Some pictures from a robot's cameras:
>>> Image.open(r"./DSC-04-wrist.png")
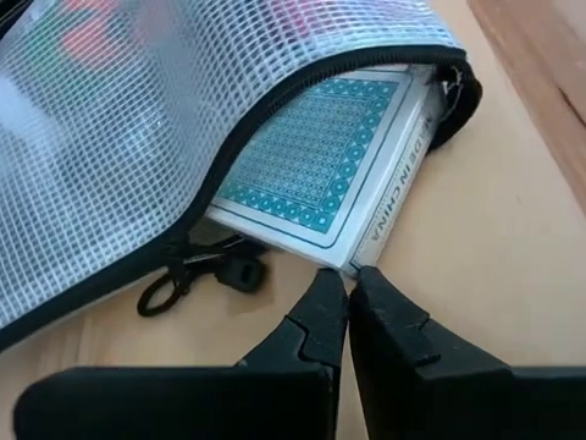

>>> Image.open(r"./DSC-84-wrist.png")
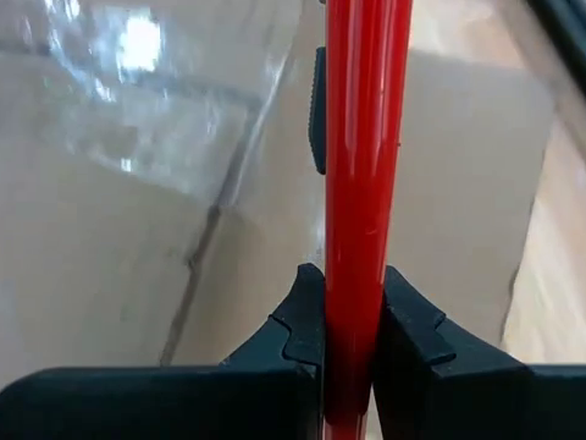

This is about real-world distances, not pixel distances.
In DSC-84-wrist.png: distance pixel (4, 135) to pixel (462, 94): 31.9cm
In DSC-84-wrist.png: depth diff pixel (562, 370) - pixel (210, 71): -24.2cm
